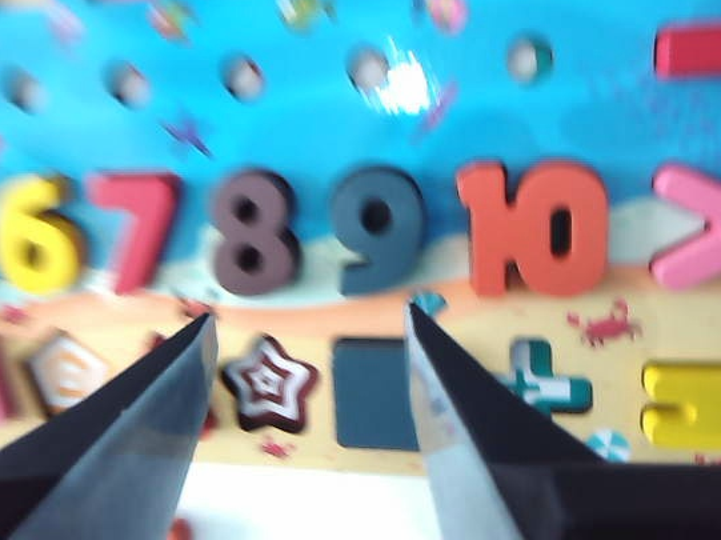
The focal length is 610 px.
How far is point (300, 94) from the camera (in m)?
0.182
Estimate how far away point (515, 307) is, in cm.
18.1
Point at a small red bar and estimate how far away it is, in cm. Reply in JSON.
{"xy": [715, 47], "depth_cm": 15.4}
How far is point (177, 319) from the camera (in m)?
0.203
